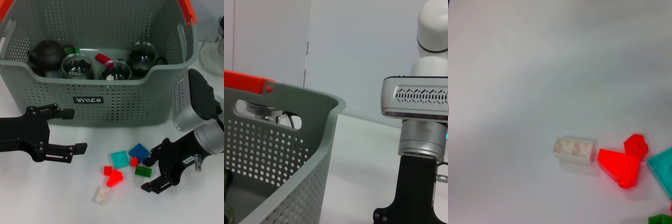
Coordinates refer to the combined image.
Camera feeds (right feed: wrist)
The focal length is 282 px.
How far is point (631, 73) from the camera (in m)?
0.266
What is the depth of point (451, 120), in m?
0.280
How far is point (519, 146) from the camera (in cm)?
24.7
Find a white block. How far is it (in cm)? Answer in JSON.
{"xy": [574, 150], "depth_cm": 22.4}
